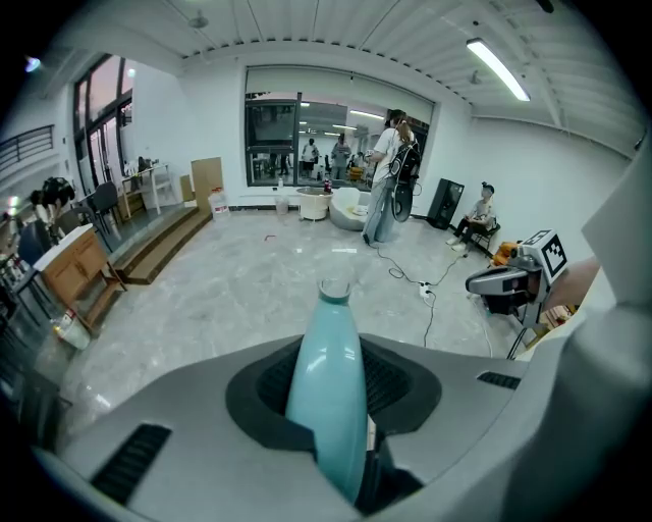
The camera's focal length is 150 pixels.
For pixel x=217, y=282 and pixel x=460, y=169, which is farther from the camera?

pixel x=460, y=169

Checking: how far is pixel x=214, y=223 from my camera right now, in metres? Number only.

2.06

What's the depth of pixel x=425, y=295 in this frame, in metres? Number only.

1.29

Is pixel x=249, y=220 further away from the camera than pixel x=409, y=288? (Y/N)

Y

